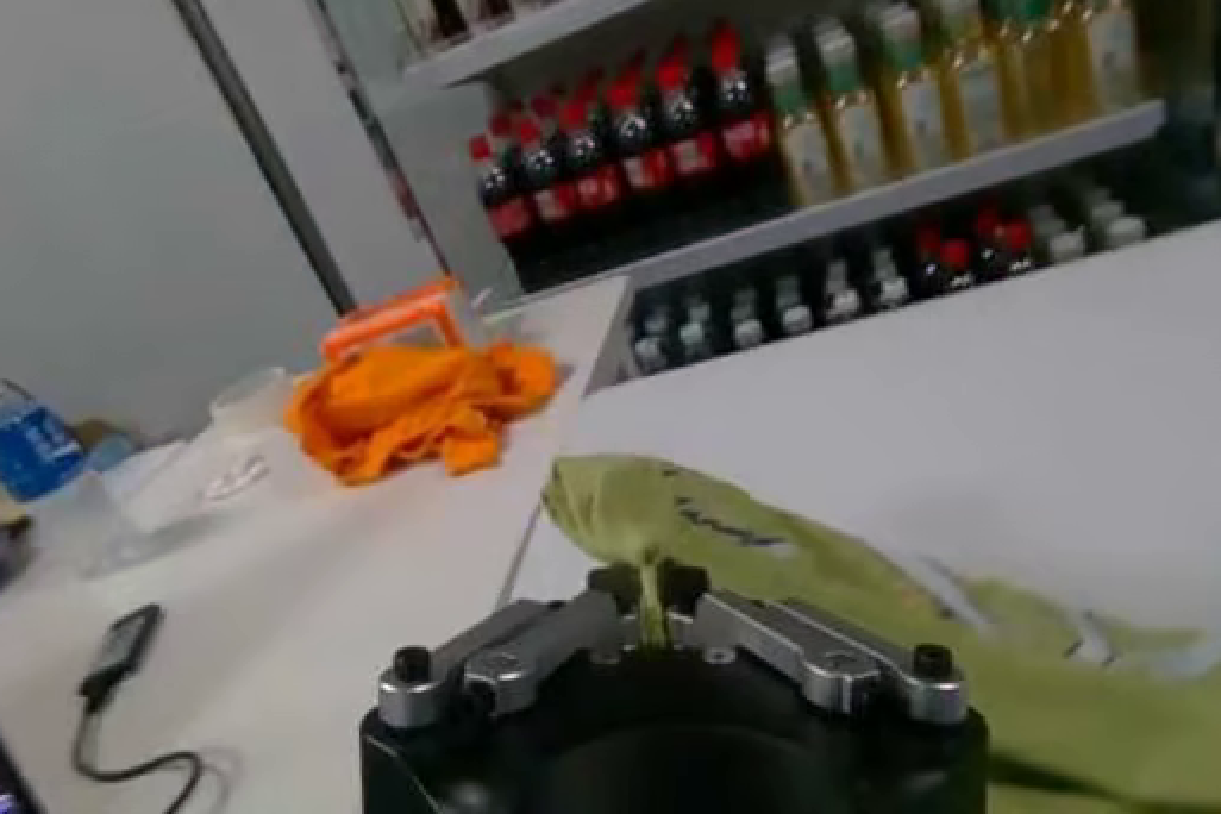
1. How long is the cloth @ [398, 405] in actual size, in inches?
9.3 inches
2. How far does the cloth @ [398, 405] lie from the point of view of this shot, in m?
0.712 meters
